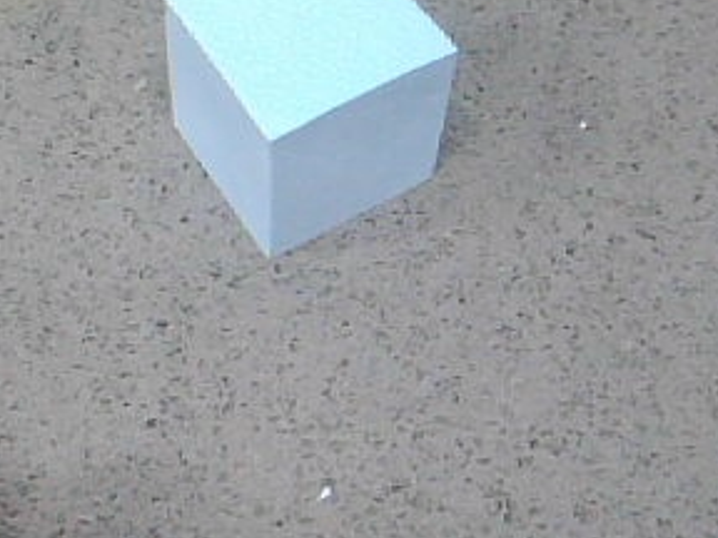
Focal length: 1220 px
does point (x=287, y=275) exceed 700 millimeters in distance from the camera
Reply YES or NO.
NO

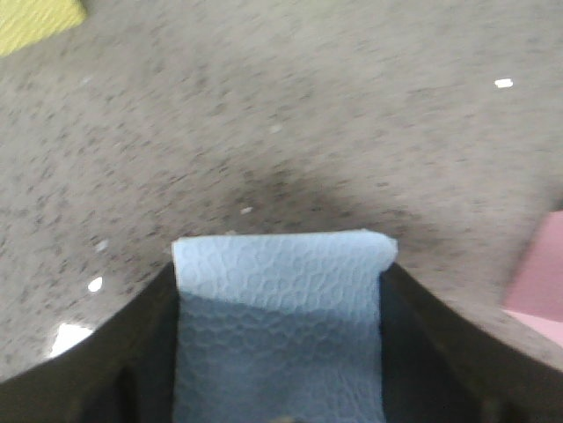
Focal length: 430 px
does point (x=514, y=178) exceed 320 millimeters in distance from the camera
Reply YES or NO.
NO

